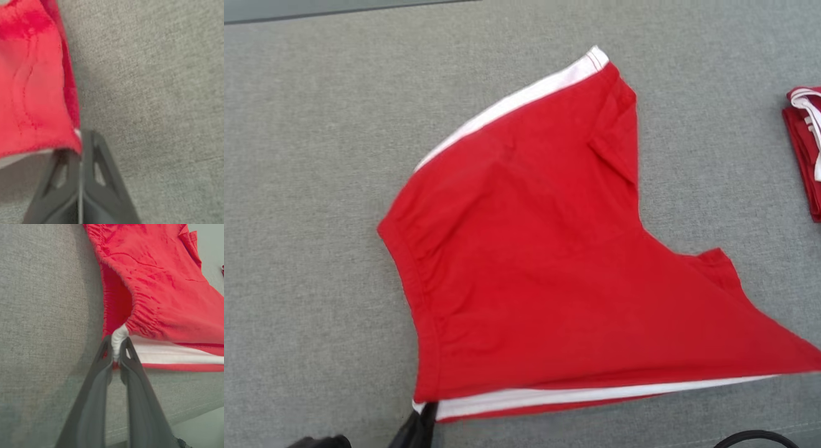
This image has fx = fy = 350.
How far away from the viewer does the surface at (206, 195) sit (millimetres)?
141 mm.
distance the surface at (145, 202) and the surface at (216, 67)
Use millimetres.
63 mm.
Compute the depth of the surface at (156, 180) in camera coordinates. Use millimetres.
152 mm.
